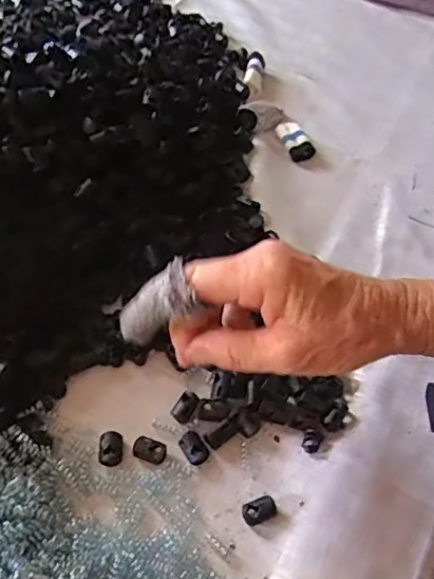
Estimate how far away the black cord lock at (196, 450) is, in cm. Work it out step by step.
Edges: (183, 433), (203, 463)
Actual size: about 2.2 cm
Size in pixels = sqrt((203 - 183)^2 + (463 - 433)^2) = 36 px
Focal length: about 560 px
Distance = focal length * actual size / size in pixels = 560 * 2.2 / 36 = 34.2 cm
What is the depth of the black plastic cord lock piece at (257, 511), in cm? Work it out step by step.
Edges: (242, 518), (276, 504)
Actual size: about 2.2 cm
Size in pixels = sqrt((276 - 242)^2 + (518 - 504)^2) = 37 px
Distance = focal length * actual size / size in pixels = 560 * 2.2 / 37 = 33.3 cm
